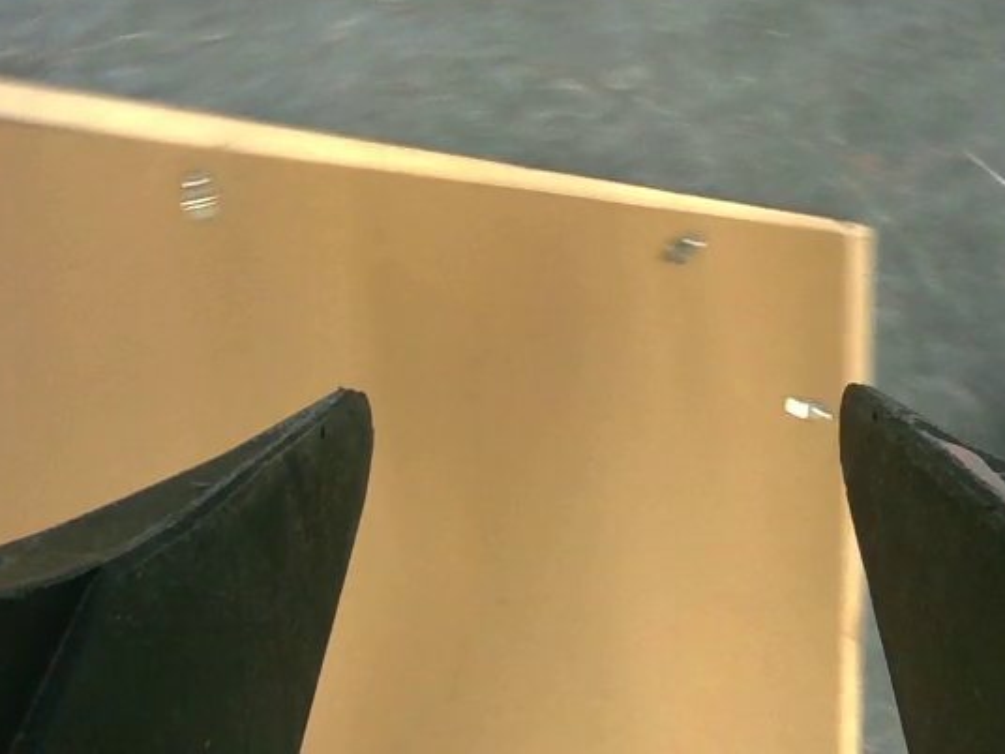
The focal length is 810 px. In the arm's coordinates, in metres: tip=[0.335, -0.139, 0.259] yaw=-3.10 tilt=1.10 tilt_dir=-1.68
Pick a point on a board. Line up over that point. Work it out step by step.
Board: pixel (165, 271)
Going straight down, the gripper lands at: (462, 442)
Offset right in the image ≈ -0.132 m
Offset up in the image ≈ 0.075 m
Image right, in the arm's axes = (cos(yaw), sin(yaw)) = (cos(-3.10), sin(-3.10)) = (-0.999, -0.042)
Image up, in the arm's axes = (-sin(yaw), cos(yaw)) = (0.042, -0.999)
Move = offset right · image right + offset up · image up = -0.132 · (-0.999, -0.042) + 0.075 · (0.042, -0.999) = (0.135, -0.069) m
New position = tip + move = (0.335, -0.139) + (0.135, -0.069) = (0.470, -0.208) m
Distance to move = √(0.135² + (-0.069)²) = 0.152 m
Lined up before moving (within 0.02 m)? 0.152 ≥ 0.02, so no
